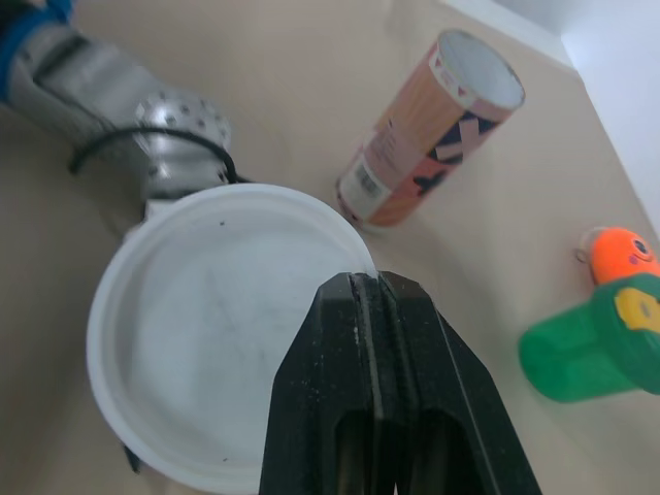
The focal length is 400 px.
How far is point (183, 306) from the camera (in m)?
0.109
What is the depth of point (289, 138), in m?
0.338
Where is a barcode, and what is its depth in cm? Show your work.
Pixel: (369, 186)
Opposite edges: (358, 168), (376, 195)
Apparent size = sqrt((376 - 358)**2 + (195 - 168)**2) = 32 px
Actual size ~ 2.6 cm
Distance from the camera = focal length * actual size / apparent size = 400 * 2.6 / 32 = 32.5 cm
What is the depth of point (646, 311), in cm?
24.9
